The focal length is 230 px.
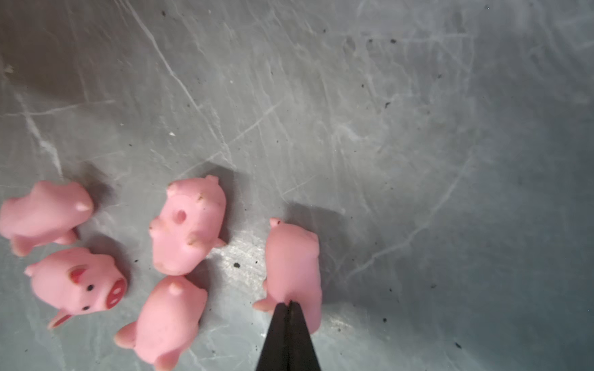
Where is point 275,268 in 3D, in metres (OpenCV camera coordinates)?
(-0.010, 0.034, 0.100)

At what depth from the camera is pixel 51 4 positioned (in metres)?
0.144

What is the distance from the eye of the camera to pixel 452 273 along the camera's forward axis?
11.6 centimetres

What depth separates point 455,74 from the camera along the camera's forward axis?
0.114 metres

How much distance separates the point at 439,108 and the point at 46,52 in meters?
0.247

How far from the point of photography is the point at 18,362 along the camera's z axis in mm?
155

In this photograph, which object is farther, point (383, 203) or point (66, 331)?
point (66, 331)

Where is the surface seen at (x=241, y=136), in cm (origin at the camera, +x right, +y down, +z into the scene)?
(-3.2, -2.6, 12.9)

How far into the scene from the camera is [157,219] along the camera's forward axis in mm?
108

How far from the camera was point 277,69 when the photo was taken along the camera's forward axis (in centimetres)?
12.5

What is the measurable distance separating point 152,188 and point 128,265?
50mm

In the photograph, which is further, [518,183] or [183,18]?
[183,18]

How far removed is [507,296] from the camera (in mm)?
113

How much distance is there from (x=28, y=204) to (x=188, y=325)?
10.6 centimetres

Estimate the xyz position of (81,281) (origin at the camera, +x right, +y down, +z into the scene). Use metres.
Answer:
(-0.117, 0.049, 0.118)

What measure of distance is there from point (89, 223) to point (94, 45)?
0.357 feet

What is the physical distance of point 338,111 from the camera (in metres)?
0.121

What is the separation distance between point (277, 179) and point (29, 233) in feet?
0.455

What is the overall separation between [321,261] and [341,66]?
9.8cm

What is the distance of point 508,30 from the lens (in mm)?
110

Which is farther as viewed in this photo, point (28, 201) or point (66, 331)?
point (66, 331)
